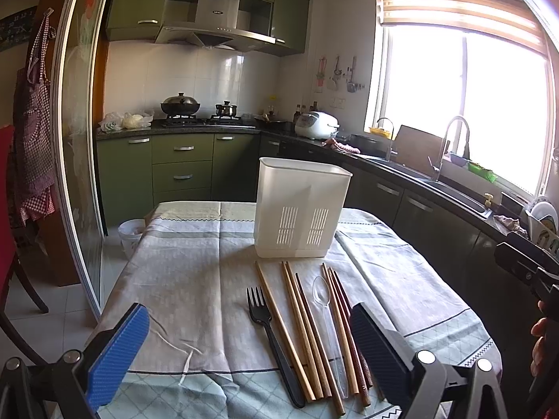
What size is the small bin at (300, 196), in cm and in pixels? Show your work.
Real size ≈ 16.3 cm
Opposite edges: (298, 256), (306, 161)
Size in the image = √((306 - 298)² + (256 - 161)²) = 95 px
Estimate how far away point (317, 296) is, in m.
0.336
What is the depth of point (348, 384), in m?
0.212
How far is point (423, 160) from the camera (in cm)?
115.7
